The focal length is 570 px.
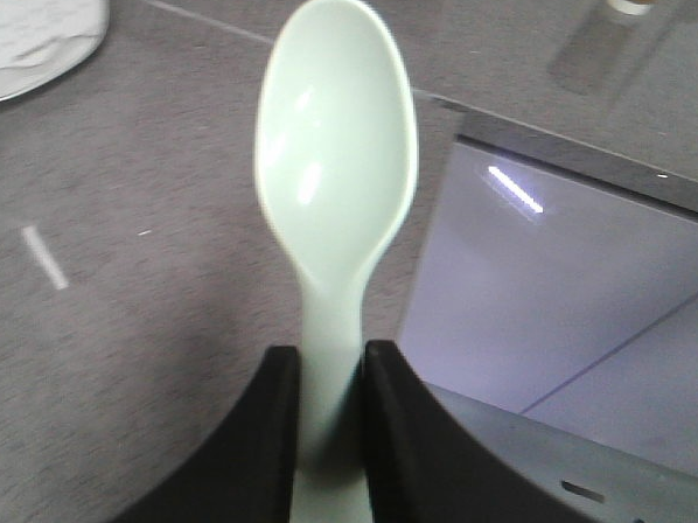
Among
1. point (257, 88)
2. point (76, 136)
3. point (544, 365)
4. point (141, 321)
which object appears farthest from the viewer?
point (544, 365)

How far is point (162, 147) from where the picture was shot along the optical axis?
20.80 inches

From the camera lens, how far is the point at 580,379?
1061 millimetres

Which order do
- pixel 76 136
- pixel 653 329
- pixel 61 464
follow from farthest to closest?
pixel 653 329 > pixel 76 136 > pixel 61 464

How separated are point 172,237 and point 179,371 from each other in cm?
12.1

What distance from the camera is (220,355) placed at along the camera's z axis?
428 mm

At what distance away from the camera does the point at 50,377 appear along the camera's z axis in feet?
1.323

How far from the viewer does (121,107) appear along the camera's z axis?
0.544 m

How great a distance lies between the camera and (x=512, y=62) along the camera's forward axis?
0.645m

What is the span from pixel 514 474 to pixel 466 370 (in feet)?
3.683

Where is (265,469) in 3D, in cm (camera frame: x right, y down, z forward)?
(-1.1, 2.7, 7.5)

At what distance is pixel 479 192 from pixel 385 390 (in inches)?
24.82

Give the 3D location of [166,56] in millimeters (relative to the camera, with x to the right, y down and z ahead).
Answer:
(-191, -215, 592)

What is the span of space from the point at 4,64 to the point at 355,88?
458 millimetres

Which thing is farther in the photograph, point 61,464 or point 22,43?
point 22,43

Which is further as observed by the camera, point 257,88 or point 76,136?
point 257,88

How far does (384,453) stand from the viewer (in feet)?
0.302

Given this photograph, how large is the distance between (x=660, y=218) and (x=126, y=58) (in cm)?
61.0

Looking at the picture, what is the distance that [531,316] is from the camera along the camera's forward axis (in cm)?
94.9

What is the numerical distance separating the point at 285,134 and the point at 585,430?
1.283 metres

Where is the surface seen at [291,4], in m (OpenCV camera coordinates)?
(-0.067, -0.302, 0.664)

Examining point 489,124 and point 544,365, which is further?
point 544,365

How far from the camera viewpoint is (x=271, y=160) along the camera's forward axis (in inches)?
5.20
